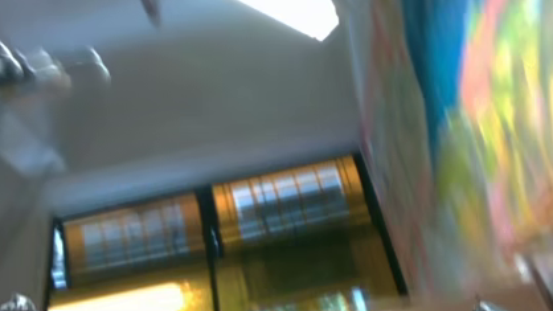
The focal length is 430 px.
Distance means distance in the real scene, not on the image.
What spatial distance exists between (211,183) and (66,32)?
155.8 centimetres

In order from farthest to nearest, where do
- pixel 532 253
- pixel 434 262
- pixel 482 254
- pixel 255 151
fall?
pixel 255 151 > pixel 434 262 > pixel 482 254 > pixel 532 253

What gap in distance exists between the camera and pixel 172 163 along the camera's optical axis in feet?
10.757

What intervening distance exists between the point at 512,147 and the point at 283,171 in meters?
2.436

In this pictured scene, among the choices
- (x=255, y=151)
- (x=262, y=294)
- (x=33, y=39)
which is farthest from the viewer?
(x=255, y=151)

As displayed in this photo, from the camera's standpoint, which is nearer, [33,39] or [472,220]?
[472,220]

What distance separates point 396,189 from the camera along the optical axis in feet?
8.034

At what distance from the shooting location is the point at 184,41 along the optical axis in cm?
253.7

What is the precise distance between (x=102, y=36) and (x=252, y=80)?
93.3 cm

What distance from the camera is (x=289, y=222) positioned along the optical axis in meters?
3.270

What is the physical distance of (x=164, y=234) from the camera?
11.156 feet

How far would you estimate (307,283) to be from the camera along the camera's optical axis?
119.51 inches

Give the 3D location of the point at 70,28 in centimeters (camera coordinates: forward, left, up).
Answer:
(238.9, 116.4, 71.8)

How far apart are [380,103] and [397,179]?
0.423m

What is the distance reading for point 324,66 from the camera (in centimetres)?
276.5

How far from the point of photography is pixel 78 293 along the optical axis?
10.664ft

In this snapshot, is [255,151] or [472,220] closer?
[472,220]

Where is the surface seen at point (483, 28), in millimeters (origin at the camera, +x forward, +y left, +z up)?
(1126, -532, 327)

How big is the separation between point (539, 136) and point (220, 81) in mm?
2073

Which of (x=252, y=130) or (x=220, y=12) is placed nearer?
(x=220, y=12)

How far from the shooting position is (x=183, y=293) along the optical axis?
123.99 inches

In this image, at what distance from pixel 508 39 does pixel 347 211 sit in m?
2.293

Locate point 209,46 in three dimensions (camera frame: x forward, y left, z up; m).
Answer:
(2.585, 0.404, 0.652)
